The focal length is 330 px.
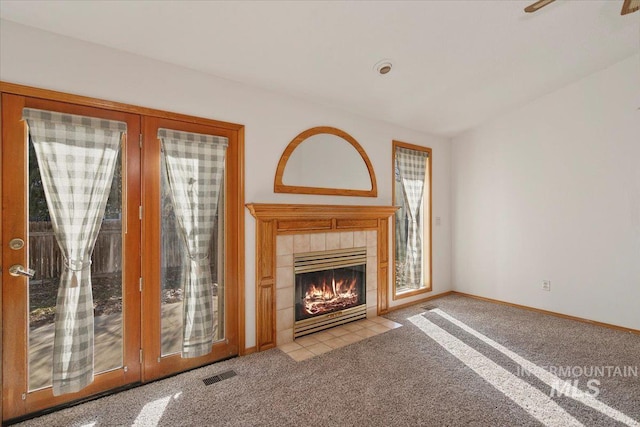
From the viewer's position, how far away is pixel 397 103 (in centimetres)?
379

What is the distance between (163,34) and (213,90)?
60 cm

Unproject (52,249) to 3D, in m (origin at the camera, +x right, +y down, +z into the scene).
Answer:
(-1.79, 0.24, 2.20)

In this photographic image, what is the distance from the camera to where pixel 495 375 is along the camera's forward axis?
258cm

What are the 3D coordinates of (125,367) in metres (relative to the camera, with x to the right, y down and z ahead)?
(-1.44, 1.14, 2.44)

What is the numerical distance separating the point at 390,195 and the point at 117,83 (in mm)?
3167

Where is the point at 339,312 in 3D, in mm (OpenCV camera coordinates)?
(220, 1116, 3709)

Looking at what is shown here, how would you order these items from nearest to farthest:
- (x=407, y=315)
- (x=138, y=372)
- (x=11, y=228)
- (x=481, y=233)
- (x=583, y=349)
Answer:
(x=11, y=228)
(x=138, y=372)
(x=583, y=349)
(x=407, y=315)
(x=481, y=233)

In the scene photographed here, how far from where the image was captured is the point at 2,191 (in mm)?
2027

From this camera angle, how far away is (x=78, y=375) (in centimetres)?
220

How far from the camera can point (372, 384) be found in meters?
2.45

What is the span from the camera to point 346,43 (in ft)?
8.73

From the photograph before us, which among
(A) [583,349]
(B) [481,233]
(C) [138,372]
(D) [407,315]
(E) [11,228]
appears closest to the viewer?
(E) [11,228]

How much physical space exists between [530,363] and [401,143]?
9.43ft

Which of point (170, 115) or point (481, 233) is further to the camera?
point (481, 233)

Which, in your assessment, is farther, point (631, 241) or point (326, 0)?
point (631, 241)

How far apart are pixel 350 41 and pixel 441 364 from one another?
2763 millimetres

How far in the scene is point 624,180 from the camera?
359 centimetres

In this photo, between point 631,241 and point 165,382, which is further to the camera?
point 631,241

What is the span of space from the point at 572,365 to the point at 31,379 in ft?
13.2

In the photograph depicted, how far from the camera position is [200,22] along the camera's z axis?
7.37 feet

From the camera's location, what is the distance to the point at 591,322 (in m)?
3.79

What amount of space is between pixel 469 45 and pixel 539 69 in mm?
1201
